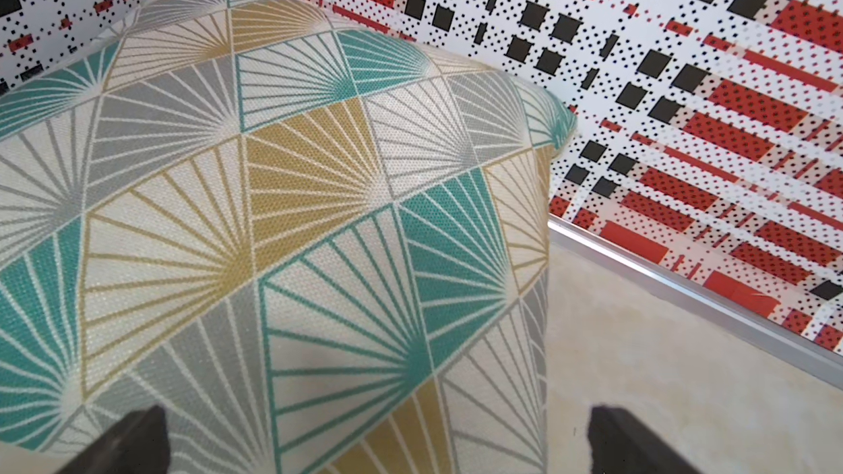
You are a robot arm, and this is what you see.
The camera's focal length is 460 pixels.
does the fan-print fabric pillow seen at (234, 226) fall within 6 inches of gripper tips yes
